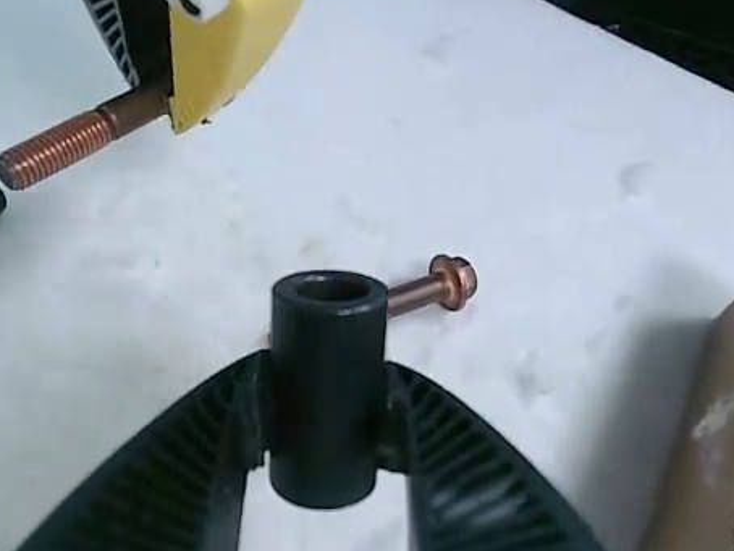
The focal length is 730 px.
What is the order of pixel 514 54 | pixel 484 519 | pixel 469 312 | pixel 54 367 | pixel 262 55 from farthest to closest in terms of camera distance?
pixel 514 54
pixel 469 312
pixel 54 367
pixel 262 55
pixel 484 519

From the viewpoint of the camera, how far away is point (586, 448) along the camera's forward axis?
9.19 inches

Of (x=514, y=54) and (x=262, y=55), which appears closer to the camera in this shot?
(x=262, y=55)

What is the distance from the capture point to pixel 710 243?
1.028 feet

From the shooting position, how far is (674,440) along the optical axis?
0.244 metres

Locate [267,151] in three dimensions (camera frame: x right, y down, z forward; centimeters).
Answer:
(-3.9, -4.9, 28.7)

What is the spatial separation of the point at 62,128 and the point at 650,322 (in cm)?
21.2

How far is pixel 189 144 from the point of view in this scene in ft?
0.916

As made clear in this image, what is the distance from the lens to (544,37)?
1.274 feet

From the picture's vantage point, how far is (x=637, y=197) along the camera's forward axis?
32.1 cm

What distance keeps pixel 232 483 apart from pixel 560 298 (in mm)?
189

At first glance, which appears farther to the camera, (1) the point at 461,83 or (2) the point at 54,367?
(1) the point at 461,83

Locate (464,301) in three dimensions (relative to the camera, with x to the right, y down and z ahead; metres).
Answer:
(0.034, 0.009, 0.250)

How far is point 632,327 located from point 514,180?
0.079 metres

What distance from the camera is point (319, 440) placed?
5.15 inches

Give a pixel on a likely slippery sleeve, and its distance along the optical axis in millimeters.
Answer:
(325, 398), 129 millimeters

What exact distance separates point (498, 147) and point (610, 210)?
2.16 inches

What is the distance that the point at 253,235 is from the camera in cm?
25.8
